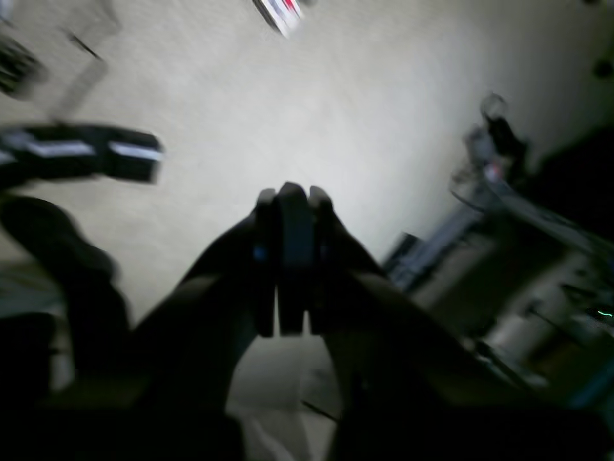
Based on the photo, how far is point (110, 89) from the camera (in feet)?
2.290

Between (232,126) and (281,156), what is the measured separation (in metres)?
0.180

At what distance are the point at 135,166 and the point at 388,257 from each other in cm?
116.9

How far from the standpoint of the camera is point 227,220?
1.041 meters

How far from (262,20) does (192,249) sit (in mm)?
638

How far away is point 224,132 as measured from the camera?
0.883m

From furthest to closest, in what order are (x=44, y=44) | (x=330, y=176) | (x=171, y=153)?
(x=330, y=176) → (x=171, y=153) → (x=44, y=44)

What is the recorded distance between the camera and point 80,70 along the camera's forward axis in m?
0.653

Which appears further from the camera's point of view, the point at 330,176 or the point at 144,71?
the point at 330,176

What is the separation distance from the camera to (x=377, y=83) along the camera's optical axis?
1036mm

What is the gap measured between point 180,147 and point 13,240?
0.433m

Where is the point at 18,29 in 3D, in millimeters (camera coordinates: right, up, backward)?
(-502, 350, -572)

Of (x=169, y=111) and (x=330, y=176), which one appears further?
(x=330, y=176)

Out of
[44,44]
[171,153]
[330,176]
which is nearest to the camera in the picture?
[44,44]

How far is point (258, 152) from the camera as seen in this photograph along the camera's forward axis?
3.168 ft

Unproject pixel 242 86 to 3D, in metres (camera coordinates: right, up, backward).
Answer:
(-0.159, 0.349, -0.841)

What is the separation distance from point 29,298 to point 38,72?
0.550 meters

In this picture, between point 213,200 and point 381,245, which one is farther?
point 381,245

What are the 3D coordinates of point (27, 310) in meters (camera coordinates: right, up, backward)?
(-0.718, -0.204, -0.841)

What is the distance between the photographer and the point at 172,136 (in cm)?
81.8

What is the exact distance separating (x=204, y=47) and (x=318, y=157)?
457 mm

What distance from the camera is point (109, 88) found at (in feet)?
2.285

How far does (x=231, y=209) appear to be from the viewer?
102.5 cm
